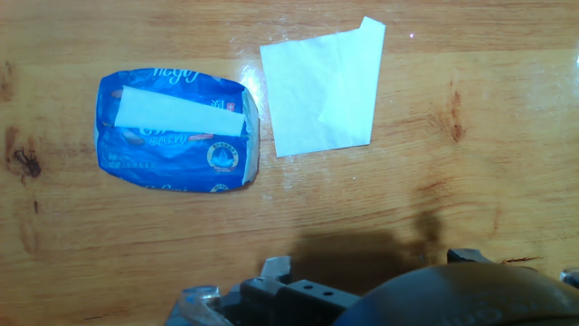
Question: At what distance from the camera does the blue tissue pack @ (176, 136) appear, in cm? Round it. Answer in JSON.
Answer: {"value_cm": 39}

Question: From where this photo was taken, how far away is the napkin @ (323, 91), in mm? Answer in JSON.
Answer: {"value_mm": 423}

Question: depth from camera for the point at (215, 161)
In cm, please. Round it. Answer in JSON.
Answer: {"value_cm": 39}

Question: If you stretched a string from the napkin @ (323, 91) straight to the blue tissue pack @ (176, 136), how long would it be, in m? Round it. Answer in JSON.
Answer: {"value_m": 0.15}

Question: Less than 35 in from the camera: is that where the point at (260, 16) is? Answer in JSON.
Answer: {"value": true}

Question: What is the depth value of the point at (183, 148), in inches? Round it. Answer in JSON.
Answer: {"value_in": 15}

